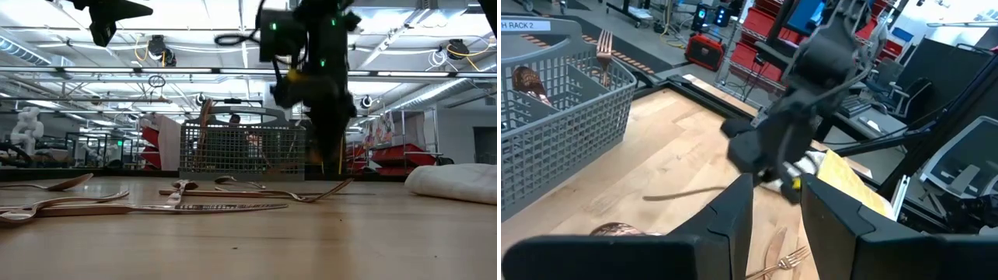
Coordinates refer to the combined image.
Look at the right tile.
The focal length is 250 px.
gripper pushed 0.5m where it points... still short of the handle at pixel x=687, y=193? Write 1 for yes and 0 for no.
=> 0
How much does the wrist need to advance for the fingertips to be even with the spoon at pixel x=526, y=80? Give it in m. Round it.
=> 0.25m.
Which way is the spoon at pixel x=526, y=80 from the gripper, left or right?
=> Left.
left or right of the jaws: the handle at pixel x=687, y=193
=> Left.
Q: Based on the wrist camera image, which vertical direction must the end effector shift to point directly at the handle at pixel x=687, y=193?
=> Down.
